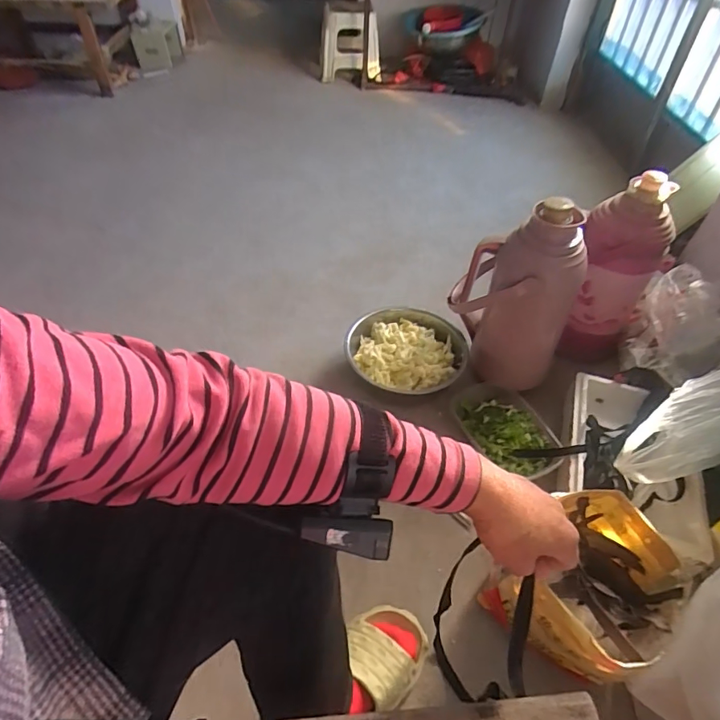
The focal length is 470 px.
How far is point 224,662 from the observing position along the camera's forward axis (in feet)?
2.09

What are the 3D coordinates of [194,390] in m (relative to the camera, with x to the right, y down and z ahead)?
(-0.102, 0.019, 0.293)

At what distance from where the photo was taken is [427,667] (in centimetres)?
64.5

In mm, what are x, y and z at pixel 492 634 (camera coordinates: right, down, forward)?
(194, 400, 691)

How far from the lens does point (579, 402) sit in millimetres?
849

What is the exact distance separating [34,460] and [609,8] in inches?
83.80

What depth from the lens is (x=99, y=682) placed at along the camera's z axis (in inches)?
12.13

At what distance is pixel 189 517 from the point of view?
363 mm

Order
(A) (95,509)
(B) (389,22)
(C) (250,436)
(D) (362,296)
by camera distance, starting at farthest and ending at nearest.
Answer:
(B) (389,22) > (D) (362,296) > (A) (95,509) > (C) (250,436)

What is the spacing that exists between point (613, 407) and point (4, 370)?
0.96 meters

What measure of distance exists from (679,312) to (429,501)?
787 millimetres

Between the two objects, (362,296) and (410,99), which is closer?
(362,296)

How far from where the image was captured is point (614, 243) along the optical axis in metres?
0.83

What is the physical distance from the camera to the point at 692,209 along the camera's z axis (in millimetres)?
1072

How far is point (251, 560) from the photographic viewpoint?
0.39m

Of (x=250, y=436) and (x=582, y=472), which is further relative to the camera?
(x=582, y=472)

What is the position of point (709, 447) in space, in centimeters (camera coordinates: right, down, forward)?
(47.7, 12.0, 64.6)

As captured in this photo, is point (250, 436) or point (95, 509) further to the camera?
point (95, 509)

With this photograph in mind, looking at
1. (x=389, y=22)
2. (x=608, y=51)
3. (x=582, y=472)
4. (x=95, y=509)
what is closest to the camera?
(x=95, y=509)

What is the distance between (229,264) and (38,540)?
94.1cm

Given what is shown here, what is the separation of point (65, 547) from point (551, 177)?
149.8cm

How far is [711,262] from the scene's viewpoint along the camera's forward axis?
1.02 metres

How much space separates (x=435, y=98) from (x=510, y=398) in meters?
1.59
